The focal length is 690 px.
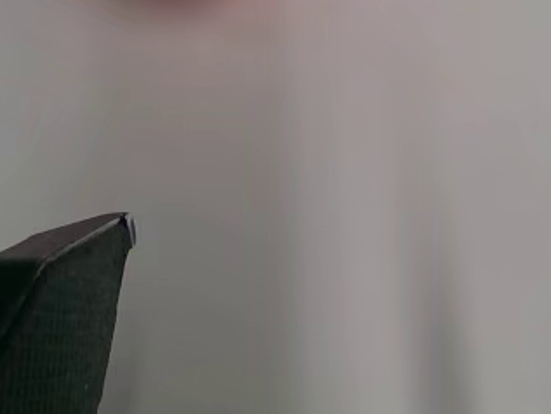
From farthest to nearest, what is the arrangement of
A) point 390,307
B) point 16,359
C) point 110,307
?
1. point 390,307
2. point 110,307
3. point 16,359

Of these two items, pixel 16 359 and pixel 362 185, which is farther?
pixel 362 185

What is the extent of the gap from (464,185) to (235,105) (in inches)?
2.65

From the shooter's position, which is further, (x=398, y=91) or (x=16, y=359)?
(x=398, y=91)

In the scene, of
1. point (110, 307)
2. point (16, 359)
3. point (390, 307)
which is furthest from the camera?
point (390, 307)

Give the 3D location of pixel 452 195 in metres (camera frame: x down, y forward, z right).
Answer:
(-0.003, 0.180, 0.047)

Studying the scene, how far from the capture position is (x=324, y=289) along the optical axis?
17.3 centimetres

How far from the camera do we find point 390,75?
0.196m

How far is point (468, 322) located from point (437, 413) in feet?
0.076

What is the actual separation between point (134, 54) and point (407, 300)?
0.343ft

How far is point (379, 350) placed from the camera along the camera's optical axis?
16.6 centimetres

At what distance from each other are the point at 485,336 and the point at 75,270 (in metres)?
0.112

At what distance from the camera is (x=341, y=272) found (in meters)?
0.175

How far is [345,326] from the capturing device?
169 mm

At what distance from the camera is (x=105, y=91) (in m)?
0.199

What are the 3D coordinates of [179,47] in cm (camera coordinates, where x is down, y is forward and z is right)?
(-4.6, 20.1, -2.7)

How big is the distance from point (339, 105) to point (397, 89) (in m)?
0.017

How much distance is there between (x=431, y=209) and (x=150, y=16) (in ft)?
0.329

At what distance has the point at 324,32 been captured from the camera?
20.3 cm

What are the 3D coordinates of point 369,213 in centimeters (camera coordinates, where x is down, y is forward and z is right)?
(0.2, 18.0, 2.5)

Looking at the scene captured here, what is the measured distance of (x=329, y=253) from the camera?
6.96 inches

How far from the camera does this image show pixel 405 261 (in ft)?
0.571

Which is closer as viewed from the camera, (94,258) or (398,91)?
(94,258)
